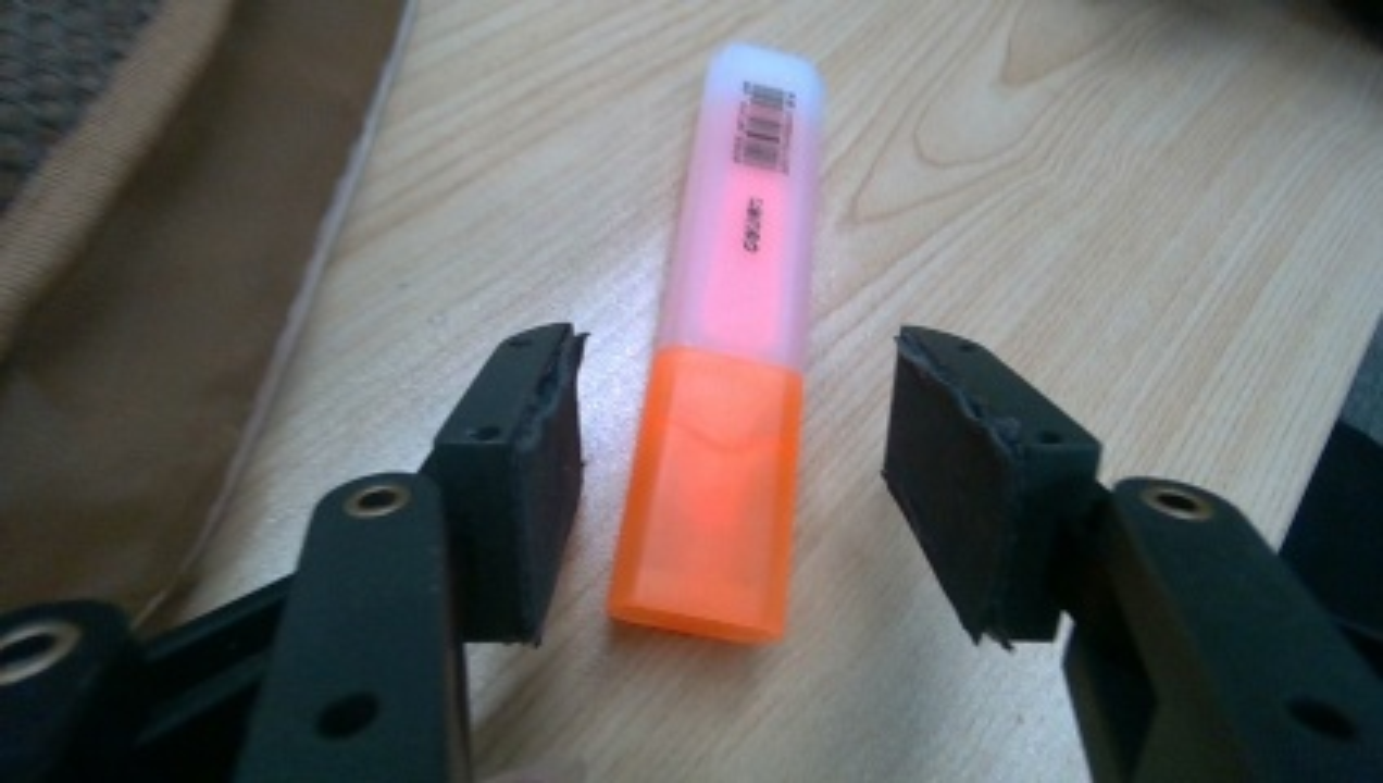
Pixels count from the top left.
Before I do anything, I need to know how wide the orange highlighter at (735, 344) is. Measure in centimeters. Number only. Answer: 2.4
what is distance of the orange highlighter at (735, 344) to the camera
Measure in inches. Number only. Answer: 4.4
